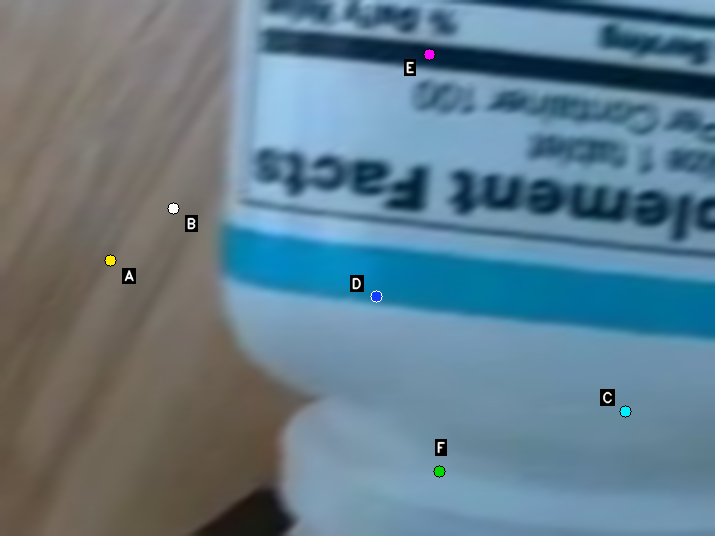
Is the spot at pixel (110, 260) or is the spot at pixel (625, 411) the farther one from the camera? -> The spot at pixel (110, 260).
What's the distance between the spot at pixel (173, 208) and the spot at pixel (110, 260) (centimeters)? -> 0.8 cm.
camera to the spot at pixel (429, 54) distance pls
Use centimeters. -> 6.5 cm.
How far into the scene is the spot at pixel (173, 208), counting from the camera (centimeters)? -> 10.8 cm.
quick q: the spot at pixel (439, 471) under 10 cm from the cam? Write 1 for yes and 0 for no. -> 1
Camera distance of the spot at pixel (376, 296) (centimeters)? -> 6.8 cm.
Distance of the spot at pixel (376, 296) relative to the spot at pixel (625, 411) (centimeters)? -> 1.7 cm.
